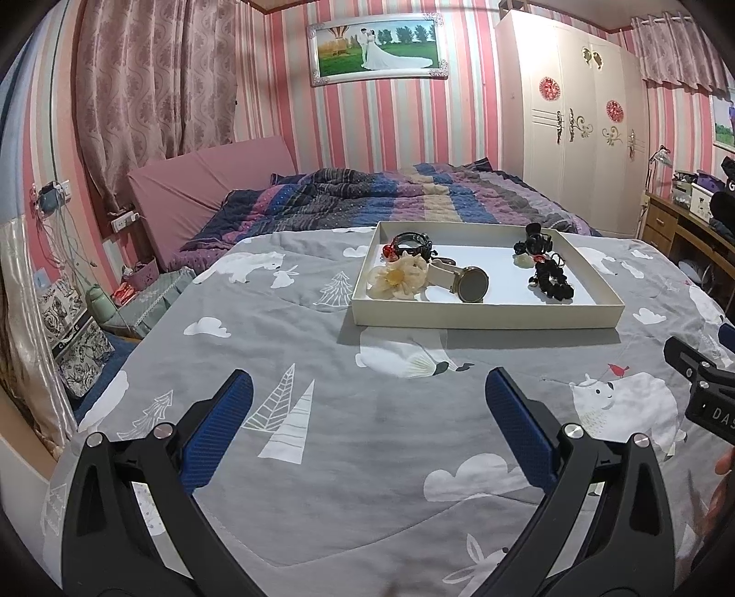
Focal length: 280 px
**Question:** Of the shallow cream tray @ (488, 318) and the cream strap @ (443, 275), which sits deeper in the scene? Tell me briefly.
**Answer:** That would be the cream strap.

**Question:** please estimate depth for point (581, 163)
No need to be exact. Tell me briefly.
**Answer:** 1795 mm from the camera.

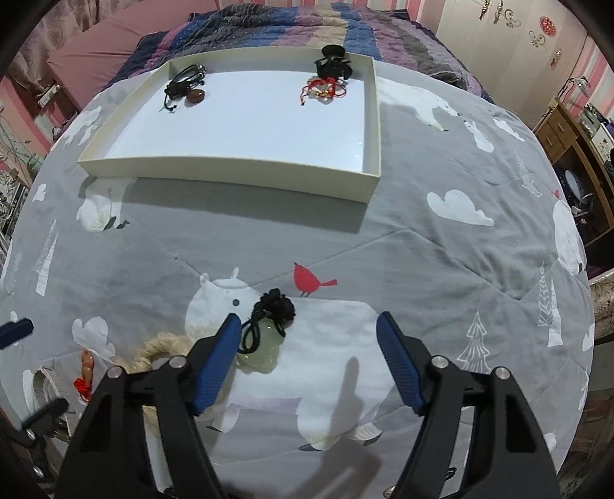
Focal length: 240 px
**Question:** Of the white tray @ (238, 171) and point (260, 356), which sits deeper in the scene? Tell me briefly.
**Answer:** That would be the white tray @ (238, 171).

**Question:** please estimate depth for the bed cover @ (441, 246)
No need to be exact. Tell me briefly.
**Answer:** 171 mm from the camera.

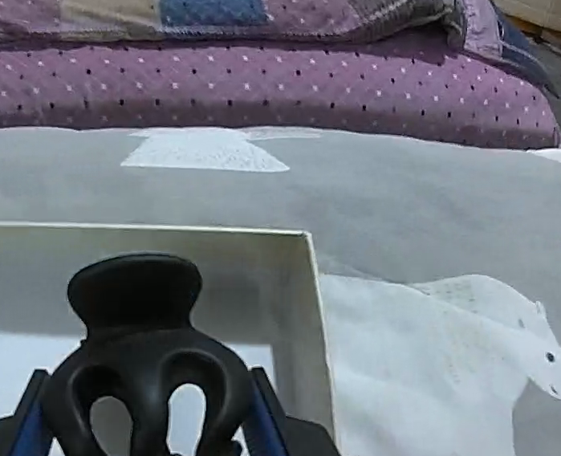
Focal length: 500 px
**Question:** Of the white box @ (298, 318) and point (441, 311), which sits deeper in the scene? Tell me briefly.
**Answer:** That would be point (441, 311).

**Question:** please estimate depth for point (327, 213)
No need to be exact. Tell me briefly.
**Answer:** 209 mm from the camera.

